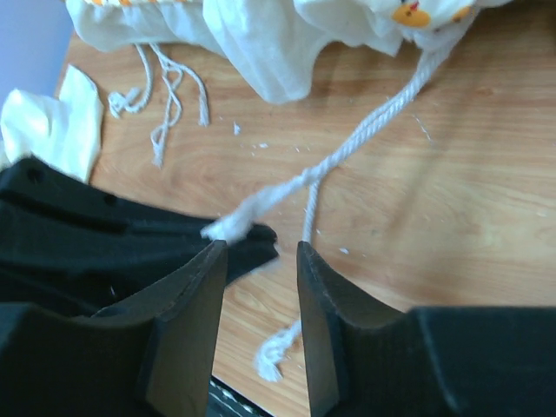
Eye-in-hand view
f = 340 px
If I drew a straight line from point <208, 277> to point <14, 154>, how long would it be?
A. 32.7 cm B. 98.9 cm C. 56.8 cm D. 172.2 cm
C.
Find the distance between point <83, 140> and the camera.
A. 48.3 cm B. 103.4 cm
A.
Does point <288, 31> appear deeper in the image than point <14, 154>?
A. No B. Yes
A.
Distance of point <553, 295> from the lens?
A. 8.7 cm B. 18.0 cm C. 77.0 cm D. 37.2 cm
B.
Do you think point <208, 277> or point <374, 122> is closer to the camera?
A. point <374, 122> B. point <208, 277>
B.
